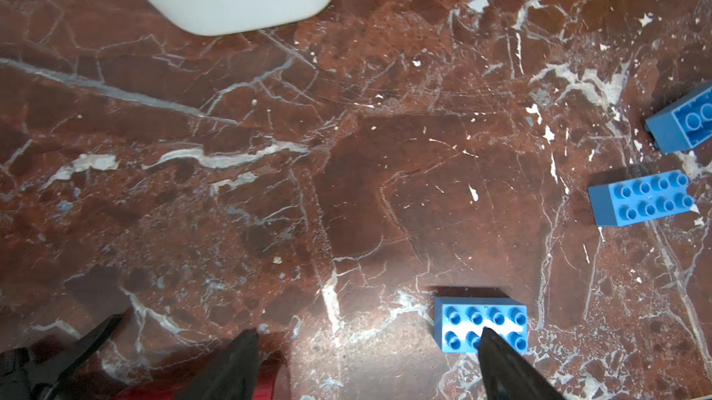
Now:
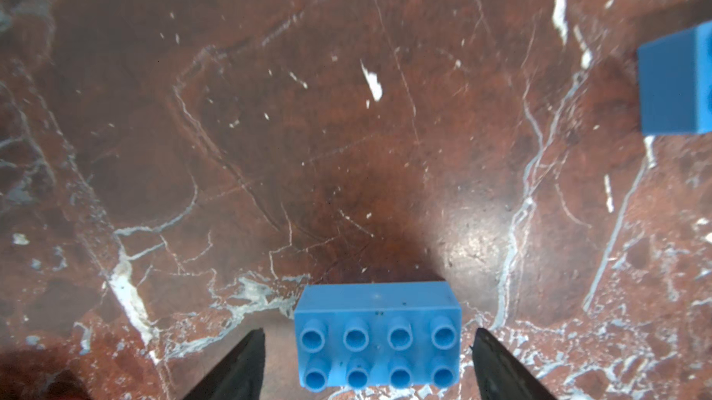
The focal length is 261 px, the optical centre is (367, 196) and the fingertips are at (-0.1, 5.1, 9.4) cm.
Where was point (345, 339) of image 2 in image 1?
[472, 318]
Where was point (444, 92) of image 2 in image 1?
[506, 200]
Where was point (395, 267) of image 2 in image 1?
[483, 288]
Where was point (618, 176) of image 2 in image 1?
[589, 245]
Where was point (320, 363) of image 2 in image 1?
[457, 332]
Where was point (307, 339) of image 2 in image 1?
[450, 317]
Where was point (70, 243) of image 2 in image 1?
[305, 264]
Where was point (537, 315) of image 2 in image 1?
[560, 321]
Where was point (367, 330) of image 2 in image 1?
[482, 313]
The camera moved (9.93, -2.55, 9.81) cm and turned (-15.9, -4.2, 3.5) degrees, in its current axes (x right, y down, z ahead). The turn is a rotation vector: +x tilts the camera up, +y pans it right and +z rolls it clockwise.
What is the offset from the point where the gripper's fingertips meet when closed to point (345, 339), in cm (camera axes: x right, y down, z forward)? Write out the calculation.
Same point in image 1: (472, 318)
Lens distortion: small
With the camera's turn undone = (472, 318) rotated by (15.9, 4.2, -3.5) degrees = (490, 234)
Shift in x = 490 - 345 = 145 px
Pixels from centre = 490 - 367 = 123 px
Depth = (focal length · move right - pixels from centre · move ahead) / shift = (261 · 9.93 - 123 · 9.81) / 145 = (2591.73 - 1206.63) / 145 = 1385.1 / 145 = 9.6 cm
Right of the camera ≈ -0.8 cm
Down from the camera ≈ 4.9 cm
From the fingertips = (right, down, depth) - fingertips = (-0.8, 4.9, 9.6) - (-0.1, 5.1, 9.4) = (-0.7, -0.2, 0.2) cm
Would closing now pinch that exact spot? yes
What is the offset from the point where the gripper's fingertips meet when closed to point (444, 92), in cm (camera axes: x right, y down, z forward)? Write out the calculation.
Same point in image 1: (506, 200)
Lens distortion: small
With the camera's turn undone = (506, 200) rotated by (15.9, 4.2, -3.5) degrees = (536, 114)
Shift in x = 536 - 444 = 92 px
Pixels from centre = 536 - 367 = 169 px
Depth = (focal length · move right - pixels from centre · move ahead) / shift = (261 · 9.93 - 169 · 9.81) / 92 = (2591.73 - 1657.89) / 92 = 933.84 / 92 = 10.2 cm
Right of the camera ≈ 3.0 cm
Down from the camera ≈ -3.8 cm
From the fingertips = (right, down, depth) - fingertips = (3.0, -3.8, 10.2) - (-0.1, 5.1, 9.4) = (3.1, -8.9, 0.8) cm
Would closing now pinch that exact spot? no
